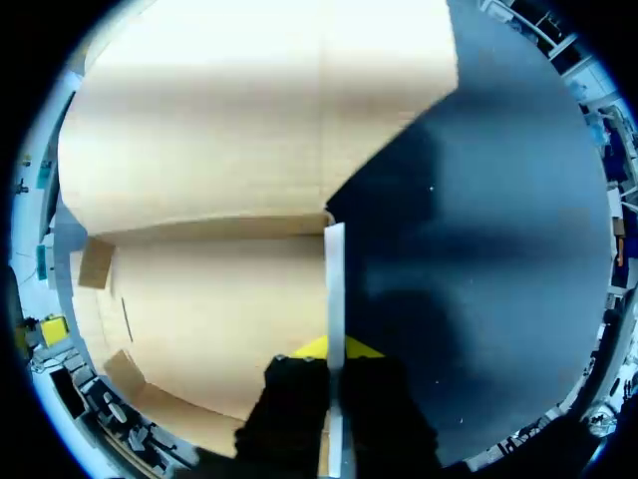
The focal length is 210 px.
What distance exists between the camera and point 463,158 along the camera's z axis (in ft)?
0.34

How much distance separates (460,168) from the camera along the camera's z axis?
0.340 ft

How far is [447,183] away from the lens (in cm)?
10.5

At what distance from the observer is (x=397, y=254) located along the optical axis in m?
0.11

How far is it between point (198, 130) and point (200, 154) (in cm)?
2.5

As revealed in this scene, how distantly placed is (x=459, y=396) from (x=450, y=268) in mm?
104

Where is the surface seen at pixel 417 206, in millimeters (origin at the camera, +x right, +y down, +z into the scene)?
(46, -28, 107)

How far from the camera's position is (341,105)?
0.10 m

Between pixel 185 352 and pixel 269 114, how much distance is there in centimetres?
17.5

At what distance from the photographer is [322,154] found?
0.346ft

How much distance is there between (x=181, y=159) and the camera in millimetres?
107

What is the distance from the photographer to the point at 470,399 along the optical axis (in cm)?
11.1

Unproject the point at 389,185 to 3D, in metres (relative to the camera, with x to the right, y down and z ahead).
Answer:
(0.030, -0.039, 0.107)

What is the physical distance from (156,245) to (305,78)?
0.518 feet

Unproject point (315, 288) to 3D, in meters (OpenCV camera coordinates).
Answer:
(-0.009, 0.017, 0.108)

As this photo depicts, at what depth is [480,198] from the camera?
0.342 ft

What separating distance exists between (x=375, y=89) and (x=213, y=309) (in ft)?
0.57

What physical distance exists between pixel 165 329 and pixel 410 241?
181 millimetres
